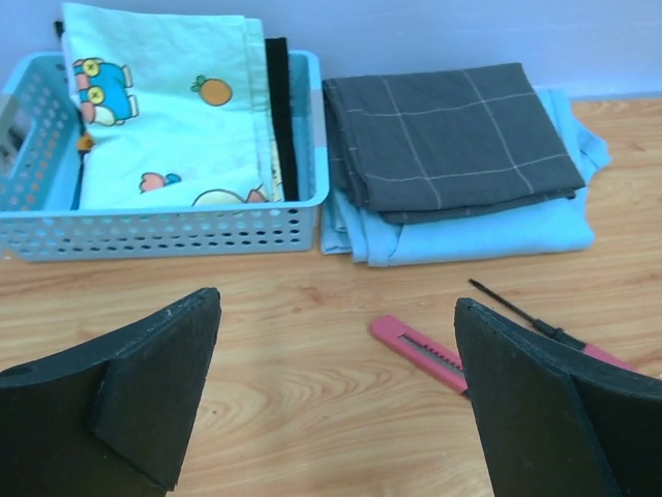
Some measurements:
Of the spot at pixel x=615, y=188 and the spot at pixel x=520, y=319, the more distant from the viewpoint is the spot at pixel x=615, y=188.
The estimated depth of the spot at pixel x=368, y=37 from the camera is 44.6 cm.
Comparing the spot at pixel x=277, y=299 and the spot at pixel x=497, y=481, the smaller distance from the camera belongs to the spot at pixel x=497, y=481.
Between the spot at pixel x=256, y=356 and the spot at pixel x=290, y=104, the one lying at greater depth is the spot at pixel x=290, y=104.
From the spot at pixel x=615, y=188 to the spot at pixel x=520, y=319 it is 22.0 cm.
